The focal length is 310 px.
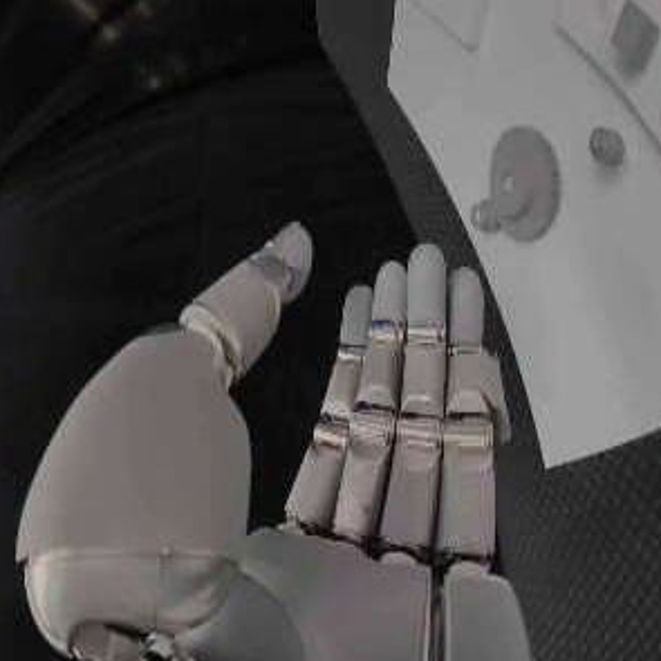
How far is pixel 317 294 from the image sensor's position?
76.8 centimetres

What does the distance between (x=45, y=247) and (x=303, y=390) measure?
3.489ft

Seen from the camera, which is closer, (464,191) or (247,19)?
(464,191)

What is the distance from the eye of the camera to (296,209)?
2.786ft

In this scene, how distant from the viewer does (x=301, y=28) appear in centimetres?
102.2

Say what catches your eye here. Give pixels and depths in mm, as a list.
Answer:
- disc (525, 184): 166 mm

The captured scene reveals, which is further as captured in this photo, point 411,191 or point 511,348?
point 411,191

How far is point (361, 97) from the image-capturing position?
443mm

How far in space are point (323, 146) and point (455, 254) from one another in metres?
0.784

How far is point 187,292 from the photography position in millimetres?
740

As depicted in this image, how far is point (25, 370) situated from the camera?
63.3 centimetres

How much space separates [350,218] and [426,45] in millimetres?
606

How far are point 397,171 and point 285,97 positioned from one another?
871 millimetres

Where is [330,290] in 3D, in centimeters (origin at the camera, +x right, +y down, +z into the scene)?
(0.0, -8.2, 77.4)

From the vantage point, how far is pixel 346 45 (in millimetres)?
445

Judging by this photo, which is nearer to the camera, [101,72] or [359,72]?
[359,72]

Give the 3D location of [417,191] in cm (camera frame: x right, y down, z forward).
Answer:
(10.7, -13.2, 34.9)

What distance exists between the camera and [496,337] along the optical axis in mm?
250
